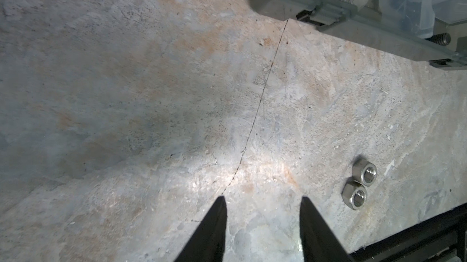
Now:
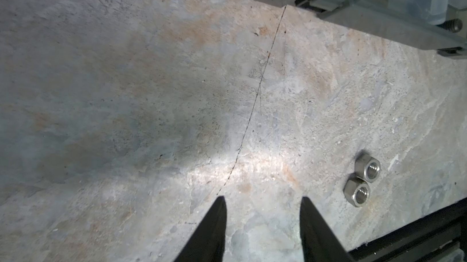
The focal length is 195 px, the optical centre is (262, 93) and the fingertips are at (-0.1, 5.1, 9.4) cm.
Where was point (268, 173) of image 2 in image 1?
[270, 175]
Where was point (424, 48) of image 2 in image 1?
[416, 59]
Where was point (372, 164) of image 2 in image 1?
[368, 169]
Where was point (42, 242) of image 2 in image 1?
[60, 234]
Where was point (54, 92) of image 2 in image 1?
[78, 94]
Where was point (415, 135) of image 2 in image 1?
[410, 142]
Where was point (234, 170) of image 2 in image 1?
[238, 171]
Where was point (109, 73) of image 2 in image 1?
[127, 77]
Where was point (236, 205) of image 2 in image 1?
[240, 205]
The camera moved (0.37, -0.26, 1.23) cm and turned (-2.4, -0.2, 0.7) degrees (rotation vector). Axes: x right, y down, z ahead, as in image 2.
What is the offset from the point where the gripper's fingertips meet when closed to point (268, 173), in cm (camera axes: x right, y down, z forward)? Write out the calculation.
Match in image 1: (270, 175)
Lens distortion: small
Corrected for the turn = (270, 175) rotated by (2.4, 0.2, -0.7) degrees = (271, 165)
Disparity in y = 165 - 173 = -8 px, too small to triangulate
Depth by eye ≈ 17.2 cm
Right of the camera ≈ 0.5 cm
Down from the camera ≈ 6.6 cm
From the fingertips = (right, down, depth) - fingertips = (0.5, 6.6, 17.2) - (-0.1, 5.1, 9.4) = (0.6, 1.5, 7.8) cm
If I closed now, would that point be between the fingertips? no
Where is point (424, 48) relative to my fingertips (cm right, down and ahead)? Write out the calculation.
Match in image 1: (416, 59)
Lens distortion: small
Corrected for the turn = (416, 59) rotated by (2.4, 0.2, -0.7) degrees = (418, 48)
Disparity in x = 418 - 424 = -6 px, too small to triangulate
Depth by eye ≈ 22.0 cm
Right of the camera ≈ 18.3 cm
Down from the camera ≈ -4.9 cm
From the fingertips = (right, down, depth) - fingertips = (18.3, -4.9, 22.0) - (-0.1, 5.1, 9.4) = (18.4, -10.0, 12.6) cm
If I closed now, would that point be between the fingertips? no
